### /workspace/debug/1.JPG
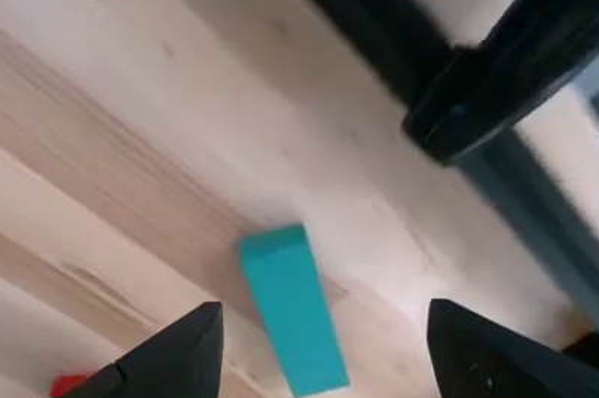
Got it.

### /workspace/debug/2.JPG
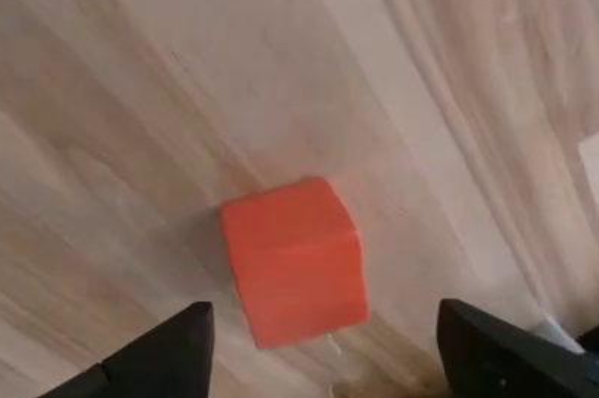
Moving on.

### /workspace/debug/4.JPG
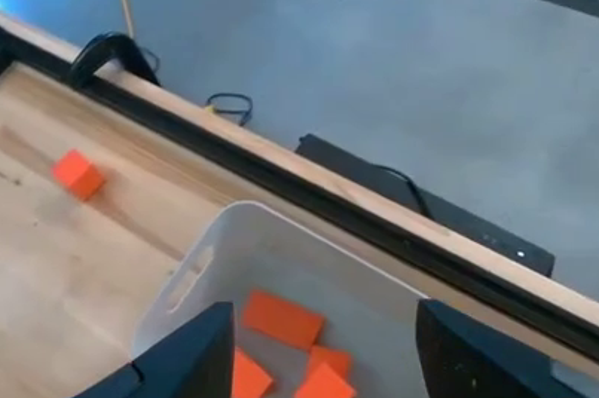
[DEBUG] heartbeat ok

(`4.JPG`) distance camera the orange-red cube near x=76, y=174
0.439 m
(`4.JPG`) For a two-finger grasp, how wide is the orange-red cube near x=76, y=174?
0.045 m
